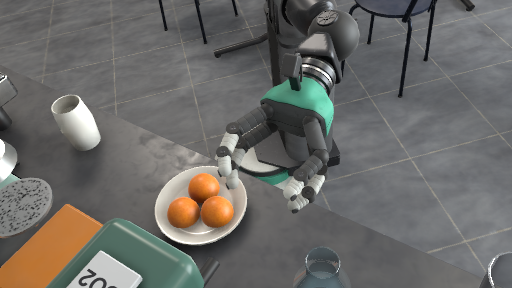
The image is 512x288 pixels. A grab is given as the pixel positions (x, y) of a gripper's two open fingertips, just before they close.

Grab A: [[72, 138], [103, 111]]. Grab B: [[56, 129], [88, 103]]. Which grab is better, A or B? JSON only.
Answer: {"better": "B", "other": "misses"}

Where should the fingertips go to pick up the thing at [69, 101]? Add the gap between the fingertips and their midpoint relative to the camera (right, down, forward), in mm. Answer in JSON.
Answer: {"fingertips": [[51, 126], [92, 106]], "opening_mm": 88, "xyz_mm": [-381, -58, 892]}

